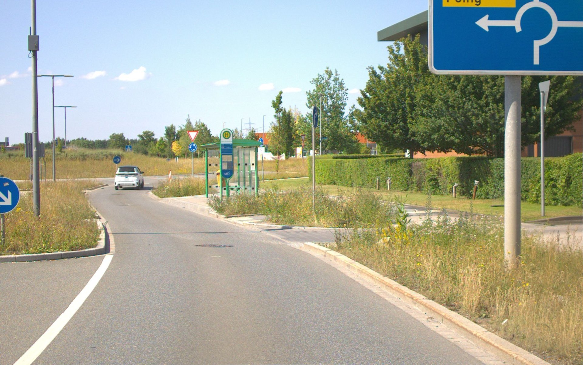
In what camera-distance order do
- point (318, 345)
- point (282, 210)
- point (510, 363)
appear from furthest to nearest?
point (282, 210)
point (318, 345)
point (510, 363)

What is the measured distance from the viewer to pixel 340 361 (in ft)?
26.9

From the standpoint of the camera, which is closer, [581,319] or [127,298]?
[581,319]

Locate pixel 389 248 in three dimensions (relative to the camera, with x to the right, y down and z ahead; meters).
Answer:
(1.53, 1.05, 15.88)

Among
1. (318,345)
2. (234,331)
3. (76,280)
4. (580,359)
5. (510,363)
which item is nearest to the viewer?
(580,359)

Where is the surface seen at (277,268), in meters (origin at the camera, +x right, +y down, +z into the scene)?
(-0.19, 1.36, 15.80)

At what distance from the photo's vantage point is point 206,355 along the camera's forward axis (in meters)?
8.45

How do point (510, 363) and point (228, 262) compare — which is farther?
point (228, 262)

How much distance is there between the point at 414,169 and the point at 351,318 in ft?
110

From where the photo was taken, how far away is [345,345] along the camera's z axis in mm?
9009

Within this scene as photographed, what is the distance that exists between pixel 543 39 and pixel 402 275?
374 centimetres

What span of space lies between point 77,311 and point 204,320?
57.5 inches

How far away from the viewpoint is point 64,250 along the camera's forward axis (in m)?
17.2

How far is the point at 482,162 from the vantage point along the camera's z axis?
36062mm

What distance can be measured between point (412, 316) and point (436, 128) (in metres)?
25.0

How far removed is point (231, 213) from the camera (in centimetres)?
3283

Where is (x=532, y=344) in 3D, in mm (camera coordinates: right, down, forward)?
(1938, 1315, 8316)

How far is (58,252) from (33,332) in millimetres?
7494

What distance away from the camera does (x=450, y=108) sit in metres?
34.1

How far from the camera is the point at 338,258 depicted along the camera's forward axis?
17.4m

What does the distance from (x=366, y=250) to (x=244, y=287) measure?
434cm

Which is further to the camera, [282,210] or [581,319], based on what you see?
[282,210]

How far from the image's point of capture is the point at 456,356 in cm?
858
